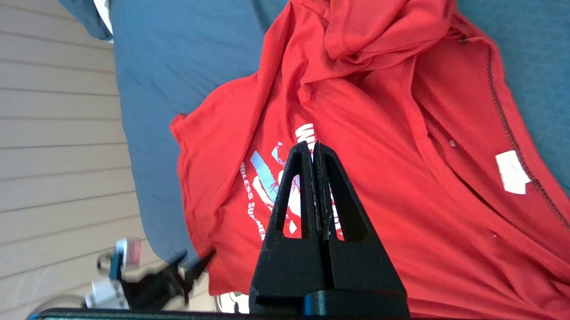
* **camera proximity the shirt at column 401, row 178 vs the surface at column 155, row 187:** shirt at column 401, row 178
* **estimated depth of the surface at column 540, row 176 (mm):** 201
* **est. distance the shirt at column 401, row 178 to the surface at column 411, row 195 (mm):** 18
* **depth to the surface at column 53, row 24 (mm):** 1332
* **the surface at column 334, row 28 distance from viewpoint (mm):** 258
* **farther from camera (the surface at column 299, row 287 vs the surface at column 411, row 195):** surface at column 411, row 195
